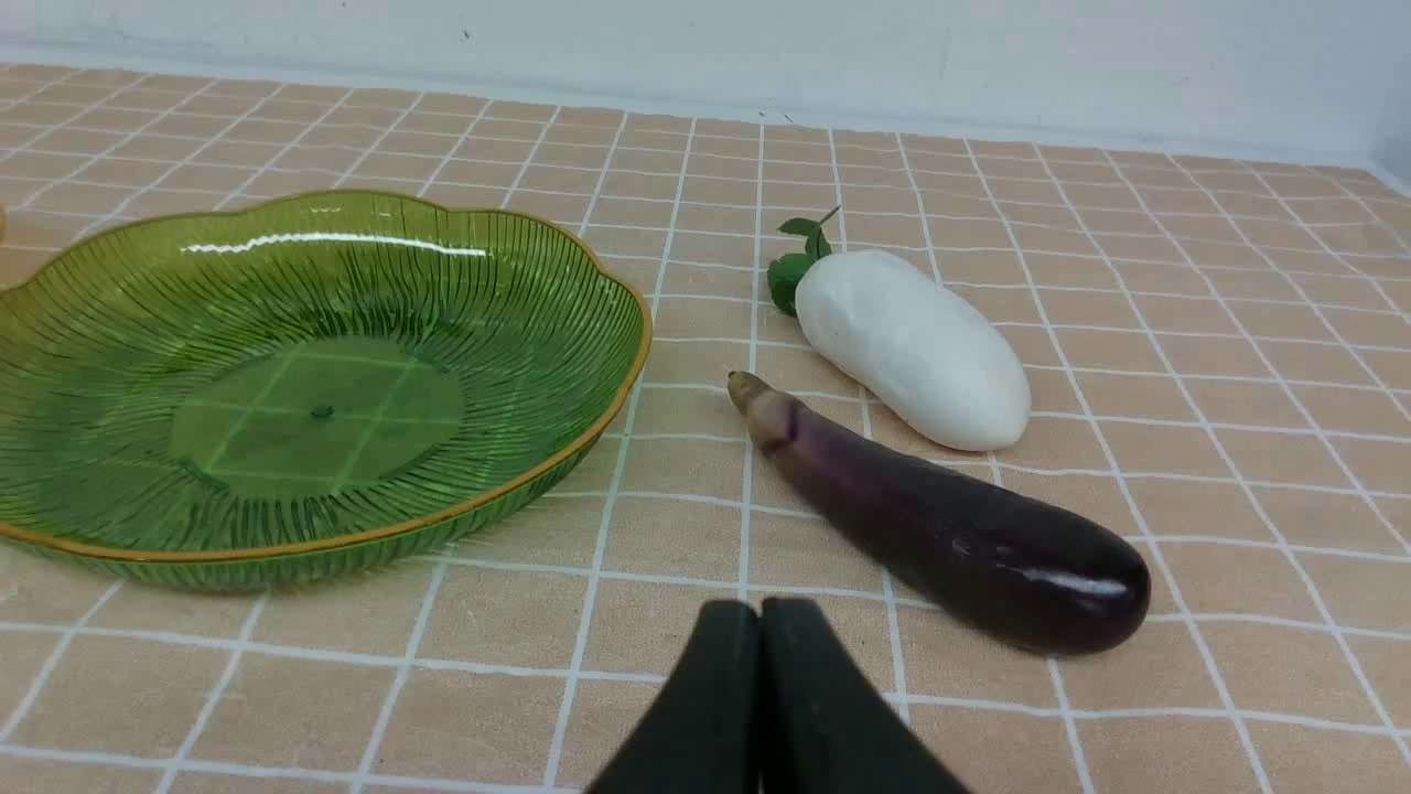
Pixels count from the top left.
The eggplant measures 40 millimeters across.
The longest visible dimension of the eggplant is 138 millimeters.
